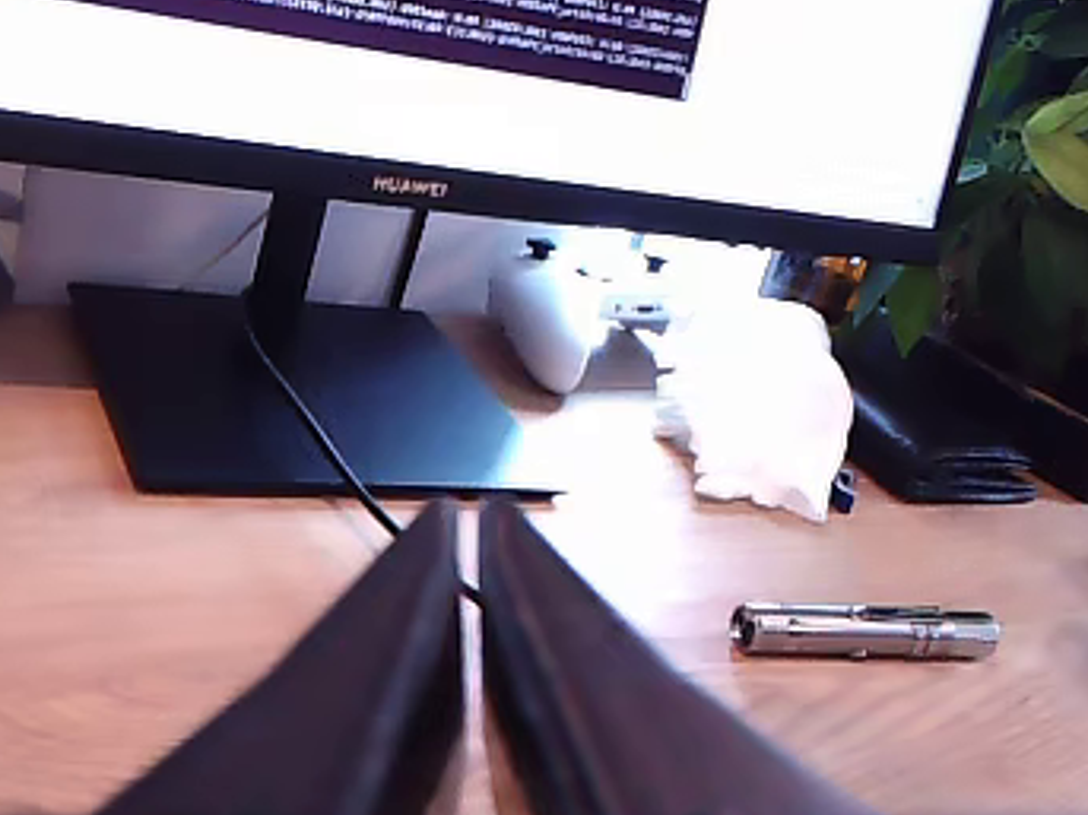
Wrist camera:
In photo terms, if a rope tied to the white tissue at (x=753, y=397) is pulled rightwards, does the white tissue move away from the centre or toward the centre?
Away from the centre.
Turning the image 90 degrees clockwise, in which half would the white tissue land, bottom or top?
Bottom.
